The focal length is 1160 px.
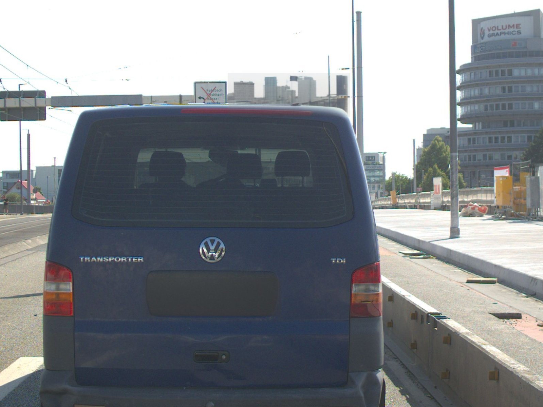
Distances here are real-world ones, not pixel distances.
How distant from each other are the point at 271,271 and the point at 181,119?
0.89 m

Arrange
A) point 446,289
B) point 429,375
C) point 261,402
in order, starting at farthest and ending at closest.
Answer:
point 446,289, point 429,375, point 261,402

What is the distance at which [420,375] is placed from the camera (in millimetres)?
9310

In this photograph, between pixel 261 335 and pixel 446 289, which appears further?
pixel 446 289

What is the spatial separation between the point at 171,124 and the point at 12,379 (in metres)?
3.84

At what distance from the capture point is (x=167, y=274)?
18.9 feet

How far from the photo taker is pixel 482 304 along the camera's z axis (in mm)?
15005

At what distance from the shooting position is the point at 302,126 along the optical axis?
19.5ft

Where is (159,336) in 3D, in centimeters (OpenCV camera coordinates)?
(-56, 66, 578)

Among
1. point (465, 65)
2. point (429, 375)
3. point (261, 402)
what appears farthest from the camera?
point (465, 65)

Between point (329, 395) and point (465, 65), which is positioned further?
point (465, 65)

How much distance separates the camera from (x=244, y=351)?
227 inches

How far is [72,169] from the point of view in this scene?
232 inches

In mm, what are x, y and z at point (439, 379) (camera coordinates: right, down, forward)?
(1270, 1327, 8821)

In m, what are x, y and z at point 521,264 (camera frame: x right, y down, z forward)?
(4.18, 1.01, 19.51)

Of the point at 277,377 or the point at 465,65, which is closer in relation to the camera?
the point at 277,377

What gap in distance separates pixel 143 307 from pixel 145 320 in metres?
0.06

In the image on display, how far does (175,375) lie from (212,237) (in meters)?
0.70

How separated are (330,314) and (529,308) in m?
9.92

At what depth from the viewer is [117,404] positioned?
18.7 ft

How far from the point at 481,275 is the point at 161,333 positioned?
15540 millimetres

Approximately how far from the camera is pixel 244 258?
5.77m

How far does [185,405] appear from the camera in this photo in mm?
5742
